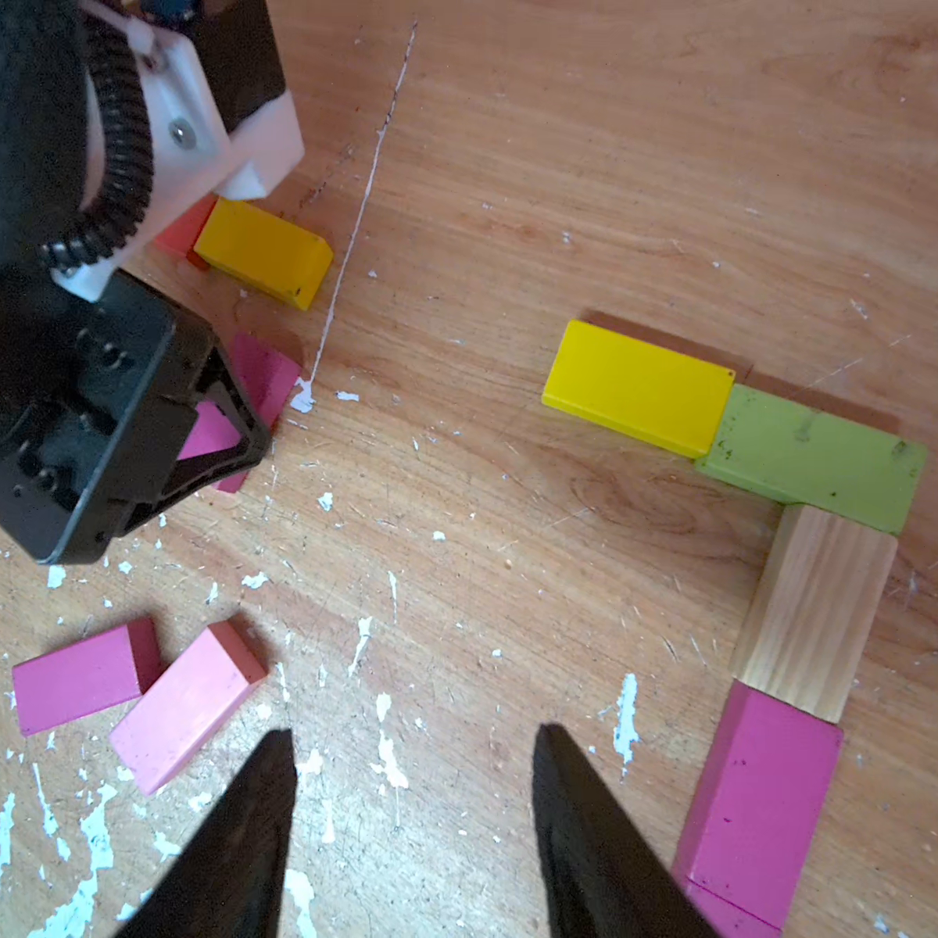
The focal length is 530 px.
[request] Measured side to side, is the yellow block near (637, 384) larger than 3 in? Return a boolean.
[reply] False
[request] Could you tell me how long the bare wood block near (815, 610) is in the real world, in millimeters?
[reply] 60 mm or so.
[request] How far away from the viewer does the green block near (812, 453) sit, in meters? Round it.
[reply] About 0.18 m.
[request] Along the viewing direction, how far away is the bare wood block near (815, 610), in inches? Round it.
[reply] 7 in, roughly.
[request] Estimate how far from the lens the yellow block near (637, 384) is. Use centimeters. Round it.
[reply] Roughly 19 cm from the viewpoint.
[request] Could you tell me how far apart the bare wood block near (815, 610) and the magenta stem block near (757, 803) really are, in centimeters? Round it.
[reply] About 6 cm apart.
